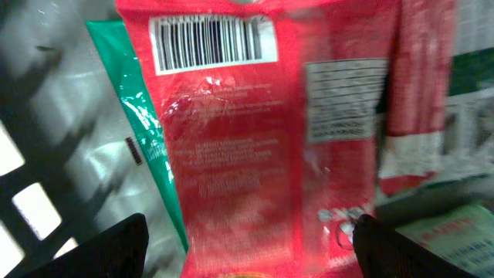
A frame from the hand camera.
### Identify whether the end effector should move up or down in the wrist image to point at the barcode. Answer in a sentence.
Camera frame says up.

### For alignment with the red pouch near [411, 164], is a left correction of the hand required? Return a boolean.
False

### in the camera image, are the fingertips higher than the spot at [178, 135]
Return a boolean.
False.

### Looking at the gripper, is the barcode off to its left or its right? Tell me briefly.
Left, that's it.

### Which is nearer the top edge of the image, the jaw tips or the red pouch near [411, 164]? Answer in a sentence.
The red pouch near [411, 164] is nearer the top of the image than the jaw tips.

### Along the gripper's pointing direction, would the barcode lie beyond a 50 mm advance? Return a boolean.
False

